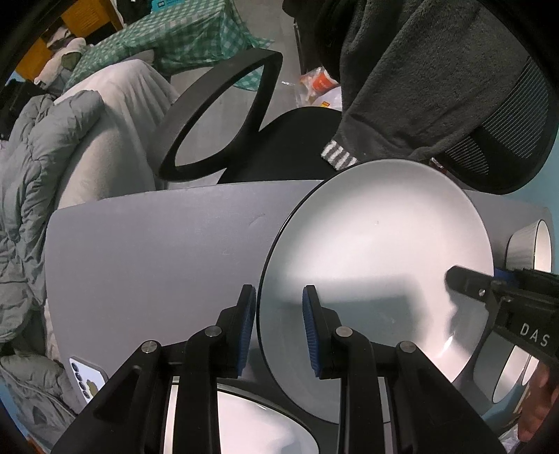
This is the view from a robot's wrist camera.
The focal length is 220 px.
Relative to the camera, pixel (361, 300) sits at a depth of 12.9cm.
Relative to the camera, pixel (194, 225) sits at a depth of 15.3cm.
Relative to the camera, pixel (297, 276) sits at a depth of 12.1cm.
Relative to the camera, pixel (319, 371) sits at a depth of 6.4cm.
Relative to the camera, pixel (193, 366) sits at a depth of 5.6cm.
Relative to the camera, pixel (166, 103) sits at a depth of 73.0cm.
